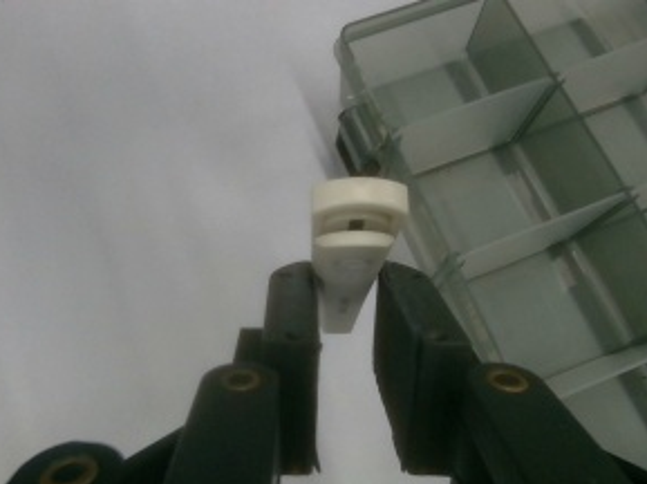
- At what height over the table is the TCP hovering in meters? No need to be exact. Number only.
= 0.08
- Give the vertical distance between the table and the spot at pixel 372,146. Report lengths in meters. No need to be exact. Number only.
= 0.03
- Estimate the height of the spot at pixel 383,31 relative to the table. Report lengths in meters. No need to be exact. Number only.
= 0.04
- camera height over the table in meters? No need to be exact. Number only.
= 0.19
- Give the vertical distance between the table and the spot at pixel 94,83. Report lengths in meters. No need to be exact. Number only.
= 0.00
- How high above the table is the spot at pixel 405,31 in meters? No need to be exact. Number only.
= 0.03
